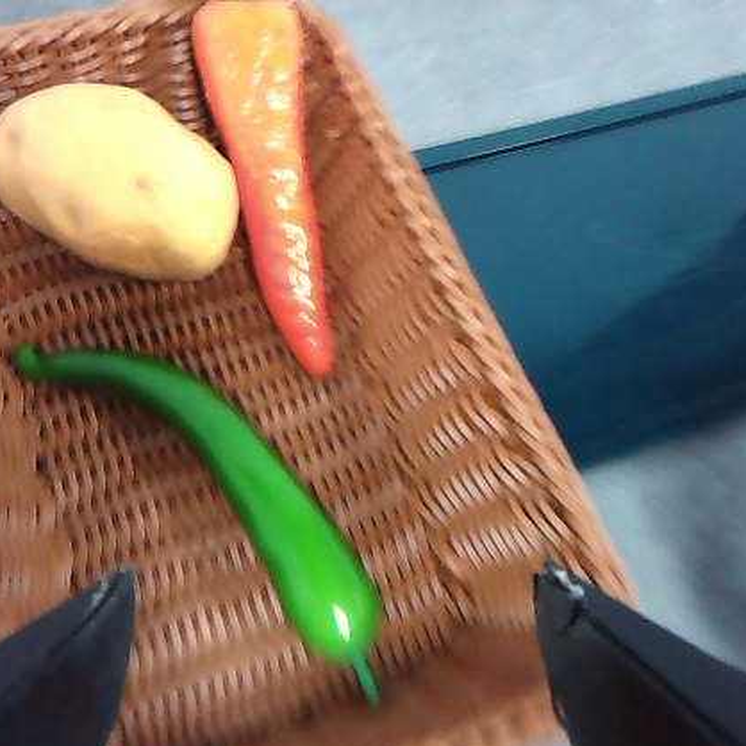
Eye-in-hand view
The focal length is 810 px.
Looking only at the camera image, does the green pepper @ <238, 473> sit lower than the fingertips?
No.
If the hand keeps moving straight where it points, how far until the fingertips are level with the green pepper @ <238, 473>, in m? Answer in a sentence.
I'd say 0.140 m.
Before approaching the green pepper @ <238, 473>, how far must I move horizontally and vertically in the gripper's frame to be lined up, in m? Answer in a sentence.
You'd move 0.034 m left and 0.040 m down.
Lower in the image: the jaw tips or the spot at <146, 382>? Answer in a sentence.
The jaw tips are lower in the image.
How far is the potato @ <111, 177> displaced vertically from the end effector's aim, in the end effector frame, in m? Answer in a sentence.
Shift 0.055 m up to line up.
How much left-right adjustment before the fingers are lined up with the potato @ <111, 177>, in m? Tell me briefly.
From here, 0.080 m left.
